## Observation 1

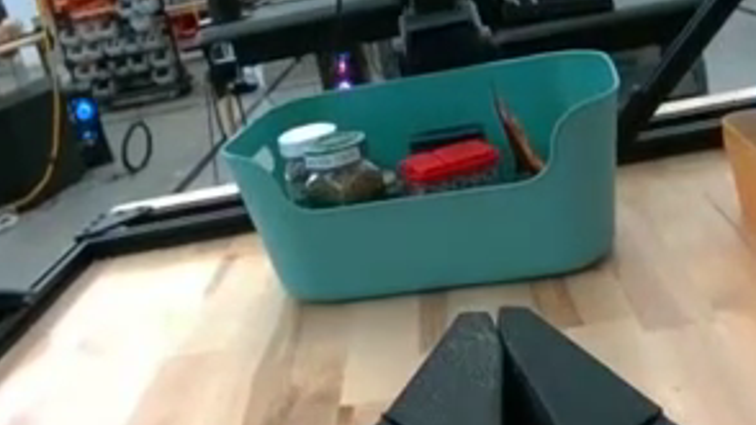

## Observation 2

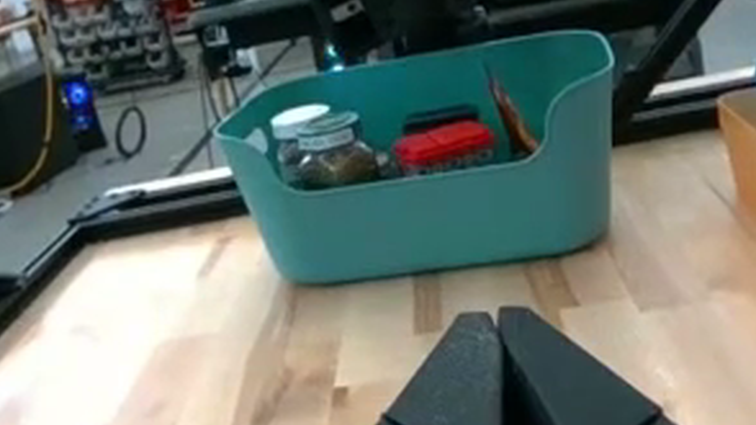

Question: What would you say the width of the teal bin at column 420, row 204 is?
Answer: Around 0.250 m.

